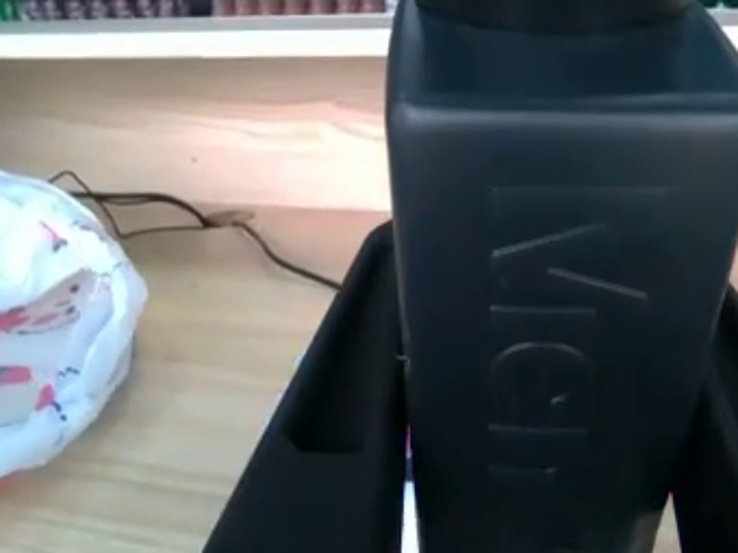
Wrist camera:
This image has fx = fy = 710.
**Question:** How far back from the lens is the bottle at column 558, row 267? Report lengths in centimeters. Return JSON.
**Answer:** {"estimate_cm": 6.9}

**Question:** So how far away from us is the surface at column 326, row 493 in this picture? Report lengths in centimeters. Return JSON.
**Answer:** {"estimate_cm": 7.6}

**Question:** So how far away from us is the surface at column 624, row 341 in this picture? Report lengths in centimeters. Return JSON.
**Answer:** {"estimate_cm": 7.4}

**Question:** Along the viewing direction, how far away is the surface at column 571, row 510? Report lengths in centimeters. Return JSON.
**Answer:** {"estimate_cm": 9.2}

